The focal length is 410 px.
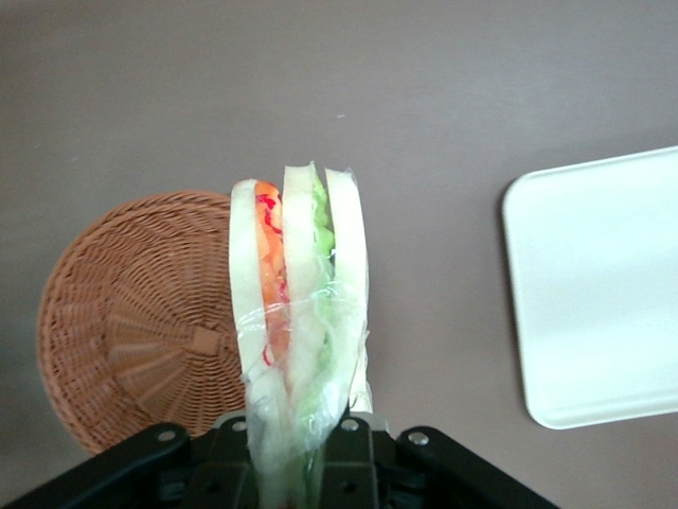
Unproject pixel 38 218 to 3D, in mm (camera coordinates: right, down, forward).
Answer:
(-306, -41, 412)

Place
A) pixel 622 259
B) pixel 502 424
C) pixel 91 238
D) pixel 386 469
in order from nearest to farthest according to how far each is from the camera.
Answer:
pixel 386 469
pixel 91 238
pixel 622 259
pixel 502 424

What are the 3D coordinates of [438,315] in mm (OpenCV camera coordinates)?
(98, 56, 419)

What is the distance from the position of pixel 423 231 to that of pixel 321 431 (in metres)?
0.316

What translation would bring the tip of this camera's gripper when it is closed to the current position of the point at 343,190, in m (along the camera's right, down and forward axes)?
(0.013, -0.081, 0.004)

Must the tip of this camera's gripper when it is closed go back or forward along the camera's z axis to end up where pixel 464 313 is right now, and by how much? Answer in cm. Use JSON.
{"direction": "forward", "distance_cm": 25.5}

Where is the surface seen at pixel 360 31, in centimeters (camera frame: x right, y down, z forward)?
(1.8, -21.3, 38.2)

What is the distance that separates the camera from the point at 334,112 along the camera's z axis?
39.2 cm

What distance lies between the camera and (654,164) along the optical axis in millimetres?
392

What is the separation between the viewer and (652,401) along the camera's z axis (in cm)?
42.4

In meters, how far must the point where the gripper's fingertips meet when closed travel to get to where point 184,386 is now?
0.304

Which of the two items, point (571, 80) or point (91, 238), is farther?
point (571, 80)

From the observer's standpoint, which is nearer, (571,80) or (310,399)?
(310,399)

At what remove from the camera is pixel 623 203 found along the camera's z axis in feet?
1.302

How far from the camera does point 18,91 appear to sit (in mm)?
395

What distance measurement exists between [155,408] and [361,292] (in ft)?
1.223

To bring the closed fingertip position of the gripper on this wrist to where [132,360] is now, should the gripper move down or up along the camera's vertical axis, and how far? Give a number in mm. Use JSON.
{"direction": "down", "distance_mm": 49}

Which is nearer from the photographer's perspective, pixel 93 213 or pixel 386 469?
pixel 386 469

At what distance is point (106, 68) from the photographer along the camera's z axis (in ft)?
1.280

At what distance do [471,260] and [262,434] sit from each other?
33.8cm

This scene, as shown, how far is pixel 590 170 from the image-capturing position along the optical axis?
15.47 inches

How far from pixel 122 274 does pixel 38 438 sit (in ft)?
0.713

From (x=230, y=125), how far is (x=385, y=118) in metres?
0.149

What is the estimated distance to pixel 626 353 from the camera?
0.418 meters

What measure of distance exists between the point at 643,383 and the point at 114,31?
0.629m

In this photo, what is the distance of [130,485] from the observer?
9.4 cm

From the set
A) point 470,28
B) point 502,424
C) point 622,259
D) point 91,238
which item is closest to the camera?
point 91,238
